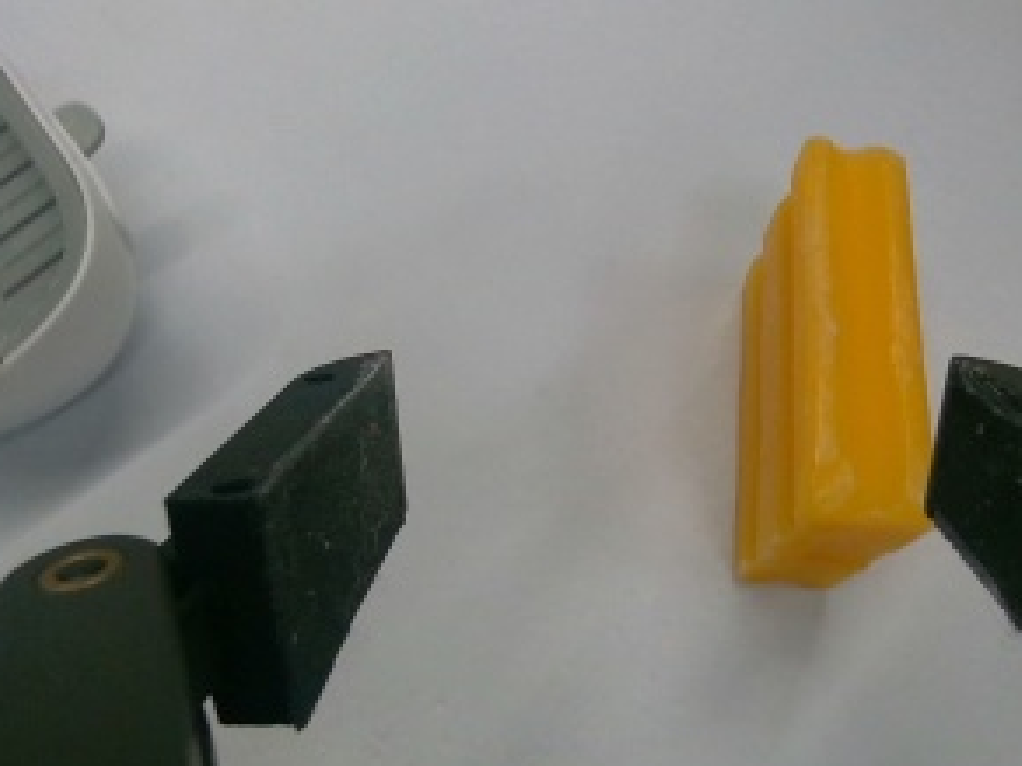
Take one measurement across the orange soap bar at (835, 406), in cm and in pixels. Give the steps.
Actual span ≈ 11.7 cm
Opposite edges: (831, 582), (843, 152)
Span in the image = √((843 − 831)² + (582 − 152)²) = 430 px
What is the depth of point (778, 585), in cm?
22.1
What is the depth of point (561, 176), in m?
0.28
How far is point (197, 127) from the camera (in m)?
0.27
